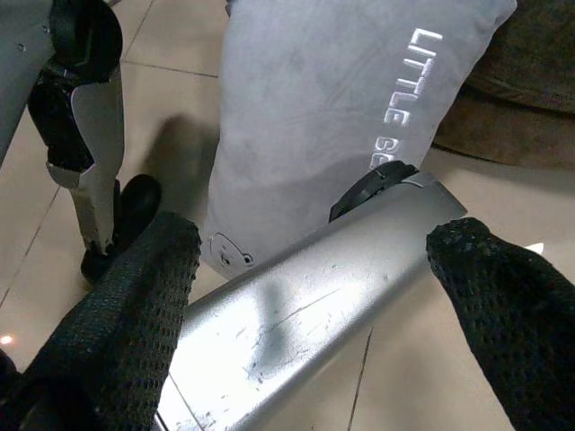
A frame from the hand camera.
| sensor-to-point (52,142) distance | 40.2 centimetres |
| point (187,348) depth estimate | 15.8 centimetres |
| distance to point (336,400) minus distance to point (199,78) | -21.4 centimetres |
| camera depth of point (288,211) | 37.9 centimetres |
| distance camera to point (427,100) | 28.8 centimetres |
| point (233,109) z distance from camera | 37.8 centimetres |
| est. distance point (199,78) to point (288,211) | 44.3 centimetres |
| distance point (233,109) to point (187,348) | 27.7 centimetres |
